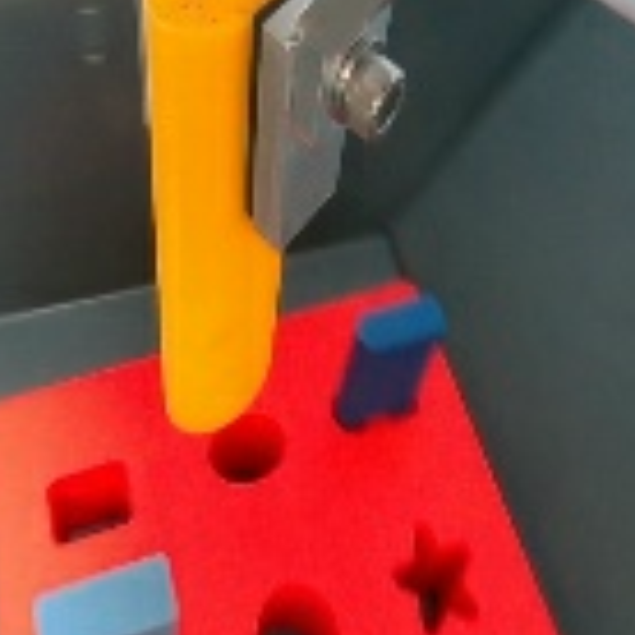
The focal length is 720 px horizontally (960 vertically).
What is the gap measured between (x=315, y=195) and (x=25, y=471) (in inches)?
9.00

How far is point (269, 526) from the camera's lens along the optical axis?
326 millimetres

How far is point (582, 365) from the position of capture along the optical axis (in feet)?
1.25

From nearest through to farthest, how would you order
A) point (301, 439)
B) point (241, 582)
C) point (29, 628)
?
point (29, 628) < point (241, 582) < point (301, 439)

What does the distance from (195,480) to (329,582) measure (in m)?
0.07

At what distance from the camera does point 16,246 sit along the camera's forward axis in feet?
1.25

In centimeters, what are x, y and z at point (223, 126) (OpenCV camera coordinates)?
(-1.7, -2.6, 12.8)

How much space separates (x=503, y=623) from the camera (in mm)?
327

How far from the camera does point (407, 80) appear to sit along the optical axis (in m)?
0.42

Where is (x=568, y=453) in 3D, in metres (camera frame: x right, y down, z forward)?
(0.122, 0.050, 0.379)

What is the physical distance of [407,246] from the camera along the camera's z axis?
0.46m

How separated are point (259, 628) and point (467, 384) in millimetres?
161

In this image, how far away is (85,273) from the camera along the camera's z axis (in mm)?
407

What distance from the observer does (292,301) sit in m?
0.44

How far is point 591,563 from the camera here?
0.36 meters

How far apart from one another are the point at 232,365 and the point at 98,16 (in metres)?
0.22

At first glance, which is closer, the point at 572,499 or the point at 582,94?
the point at 572,499

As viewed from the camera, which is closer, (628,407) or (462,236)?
(628,407)

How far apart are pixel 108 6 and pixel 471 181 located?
224 mm

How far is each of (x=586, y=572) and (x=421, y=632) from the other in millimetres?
94

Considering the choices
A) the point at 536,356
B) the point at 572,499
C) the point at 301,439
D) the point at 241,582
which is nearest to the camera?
the point at 241,582

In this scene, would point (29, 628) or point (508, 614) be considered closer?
point (29, 628)

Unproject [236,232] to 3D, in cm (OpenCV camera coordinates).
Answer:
(-1.7, -1.3, 14.7)
